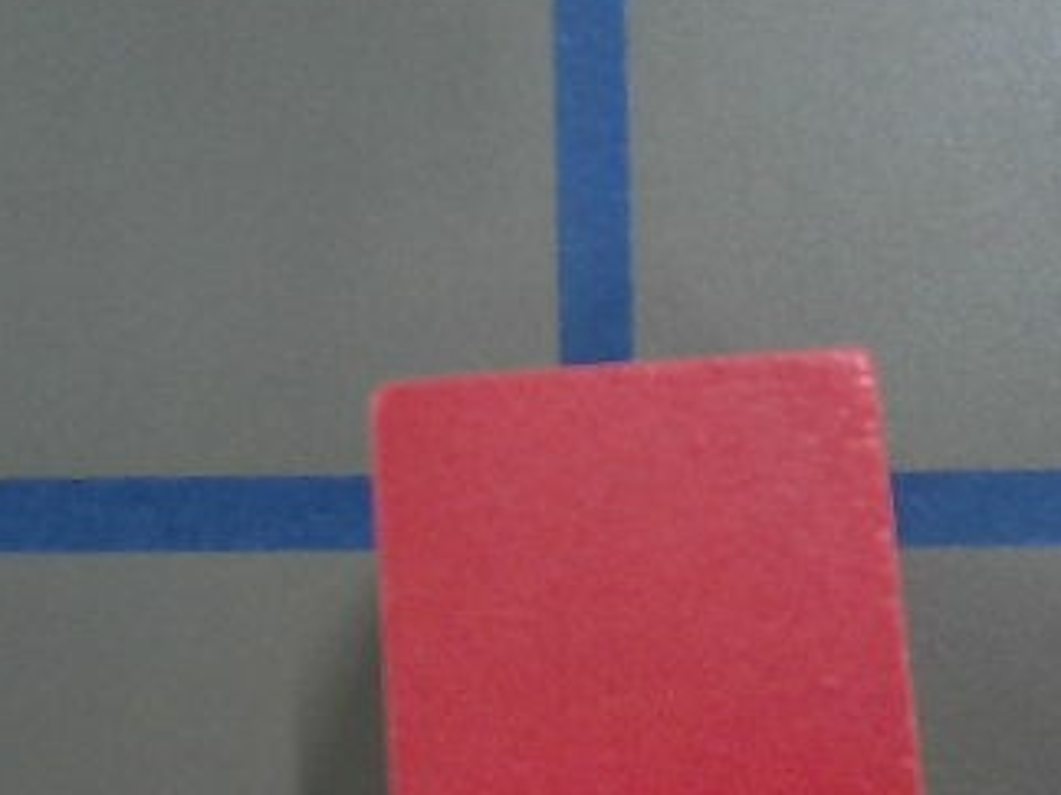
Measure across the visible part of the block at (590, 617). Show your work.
Actual size ≈ 5.1 cm
Endpoints: (383, 633), (897, 595)
Size in pixels = √((897 - 383)² + (633 - 595)²) = 515 px
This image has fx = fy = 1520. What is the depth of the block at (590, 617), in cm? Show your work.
Distance from the camera = focal length × actual size / size in pixels = 1520 × 5.1 / 515 = 15.1 cm
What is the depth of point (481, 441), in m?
0.153
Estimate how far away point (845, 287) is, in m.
0.202
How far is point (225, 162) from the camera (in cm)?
20.9
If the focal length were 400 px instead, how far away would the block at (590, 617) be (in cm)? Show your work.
Distance from the camera = focal length × actual size / size in pixels = 400 × 5.1 / 515 = 4.0 cm
